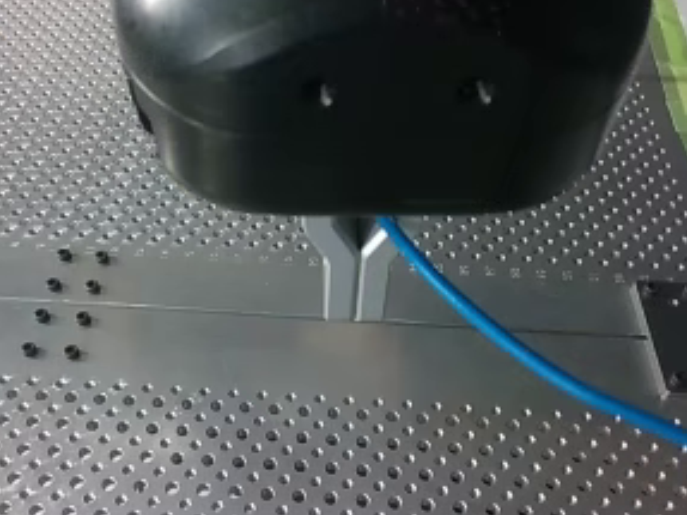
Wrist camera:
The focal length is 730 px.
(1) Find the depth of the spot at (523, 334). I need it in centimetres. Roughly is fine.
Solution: Roughly 54 cm.
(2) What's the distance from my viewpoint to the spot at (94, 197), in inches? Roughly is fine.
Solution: That's 24 in.
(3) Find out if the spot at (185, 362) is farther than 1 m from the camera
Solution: No
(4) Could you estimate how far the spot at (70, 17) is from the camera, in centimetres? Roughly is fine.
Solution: Around 79 cm.
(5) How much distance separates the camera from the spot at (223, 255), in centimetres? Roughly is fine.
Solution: Roughly 58 cm from the viewpoint.
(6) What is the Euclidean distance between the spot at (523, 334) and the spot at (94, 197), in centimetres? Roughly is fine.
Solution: About 37 cm.
